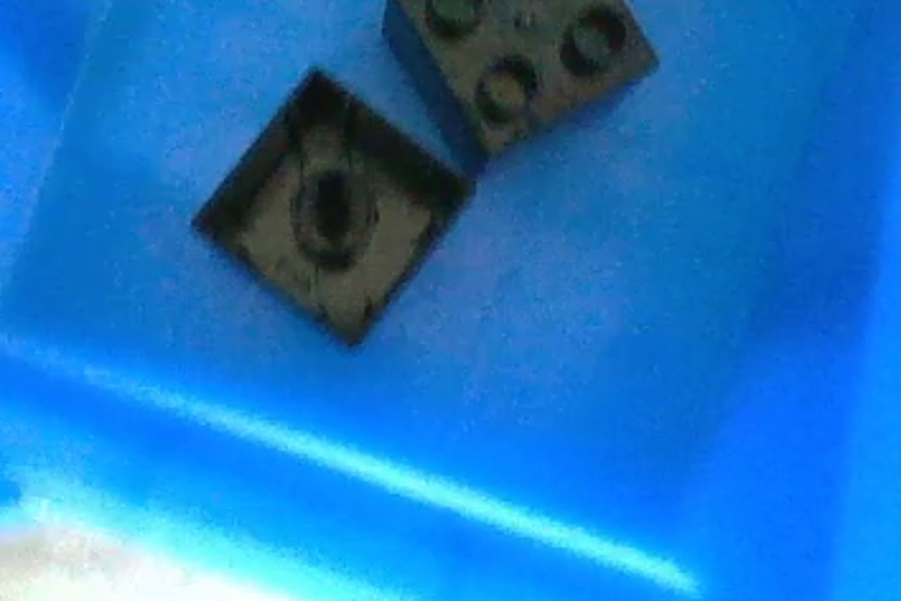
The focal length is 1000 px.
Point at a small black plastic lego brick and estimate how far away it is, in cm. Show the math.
Position in the image: (334, 207)
Endpoints: (253, 145), (413, 267)
Apparent size = √((413 − 253)² + (267 − 145)²) = 201 px
True size ≈ 3.2 cm
Distance from the camera = focal length × true size / apparent size = 1000 × 3.2 / 201 = 15.9 cm
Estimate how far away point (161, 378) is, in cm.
17.2
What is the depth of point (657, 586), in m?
0.159
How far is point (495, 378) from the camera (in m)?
0.173
